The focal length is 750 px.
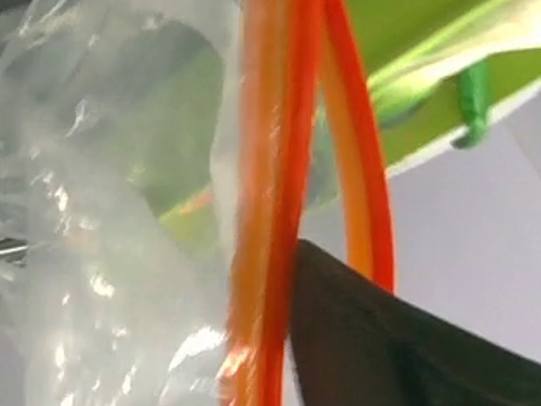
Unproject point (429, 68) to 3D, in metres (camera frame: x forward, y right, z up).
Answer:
(0.439, 0.087, 0.076)

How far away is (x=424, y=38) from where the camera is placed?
0.35 metres

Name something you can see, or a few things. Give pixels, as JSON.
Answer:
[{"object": "zipper", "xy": [272, 50]}]

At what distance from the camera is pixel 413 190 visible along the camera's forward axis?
0.97 meters

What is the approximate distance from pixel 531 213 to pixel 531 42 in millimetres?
630

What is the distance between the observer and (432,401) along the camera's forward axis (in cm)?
8.1

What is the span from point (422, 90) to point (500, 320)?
1.811 feet

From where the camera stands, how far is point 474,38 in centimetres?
40.5

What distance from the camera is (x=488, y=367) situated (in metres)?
0.09

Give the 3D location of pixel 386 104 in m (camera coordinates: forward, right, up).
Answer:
(0.483, 0.070, 0.062)

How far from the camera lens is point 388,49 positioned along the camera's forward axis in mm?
356

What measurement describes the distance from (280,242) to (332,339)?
0.03m

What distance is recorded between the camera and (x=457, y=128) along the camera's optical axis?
0.61 metres

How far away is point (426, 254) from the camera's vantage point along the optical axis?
955 mm
